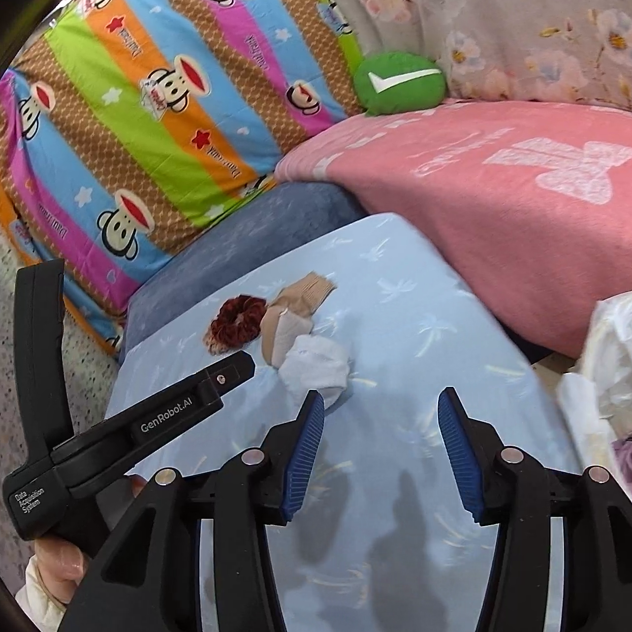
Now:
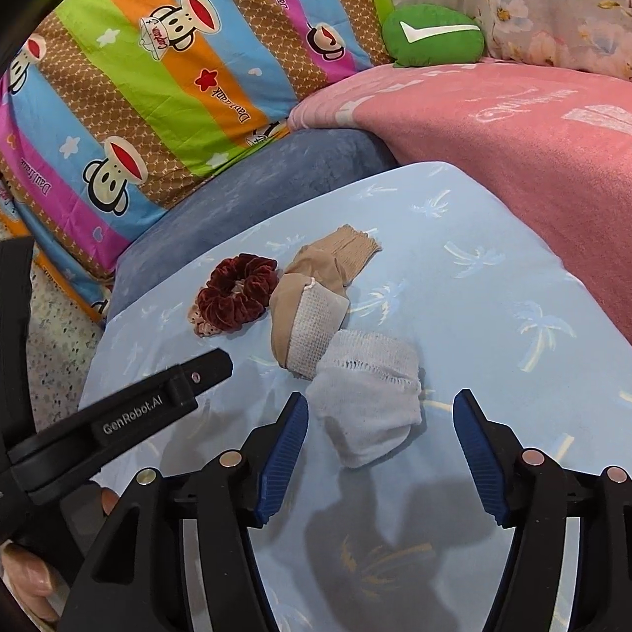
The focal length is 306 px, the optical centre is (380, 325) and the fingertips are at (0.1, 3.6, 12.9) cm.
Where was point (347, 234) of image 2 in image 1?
[312, 278]
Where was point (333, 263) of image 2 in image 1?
[301, 298]
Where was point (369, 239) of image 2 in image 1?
[327, 281]
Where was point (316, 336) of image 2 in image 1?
[288, 345]
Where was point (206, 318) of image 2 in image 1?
[218, 340]
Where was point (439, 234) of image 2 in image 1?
[375, 273]
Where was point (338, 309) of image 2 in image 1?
[303, 328]
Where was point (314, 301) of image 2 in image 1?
[286, 323]
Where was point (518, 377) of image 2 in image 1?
[413, 361]
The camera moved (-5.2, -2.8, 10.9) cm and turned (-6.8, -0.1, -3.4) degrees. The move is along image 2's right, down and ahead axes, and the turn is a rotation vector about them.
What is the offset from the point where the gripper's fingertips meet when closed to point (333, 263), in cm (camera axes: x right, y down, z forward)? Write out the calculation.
Match in image 1: (301, 298)
Lens distortion: too large to triangulate
Estimated depth ~ 23.1 cm
Right of the camera ~ -3.7 cm
Down from the camera ~ -4.8 cm
Offset = (right, down, depth) - fingertips = (-3.7, -4.8, 23.1) - (0.1, 3.6, 12.9) = (-3.8, -8.4, 10.2) cm
Between the fingers? no
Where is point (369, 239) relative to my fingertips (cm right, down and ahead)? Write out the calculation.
Match in image 1: (327, 281)
Lens distortion: small
With the camera's turn undone = (327, 281) rotated by (6.8, 0.1, 3.4) degrees = (330, 240)
Disparity in x = 330 - 369 = -39 px
Pixels from centre = 330 - 380 = -50 px
Depth = (focal length * move right - pixels from centre * move ahead) / disparity = (306 * (-5.2) - (-50) * 10.9) / (-39) = (-1591.2 - (-545)) / (-39) = -1046.2 / (-39) = 26.8 cm
Right of the camera ~ -1.0 cm
Down from the camera ~ -7.7 cm
Offset = (right, down, depth) - fingertips = (-1.0, -7.7, 26.8) - (0.1, 3.6, 12.9) = (-1.1, -11.3, 13.9) cm
Between the fingers? no
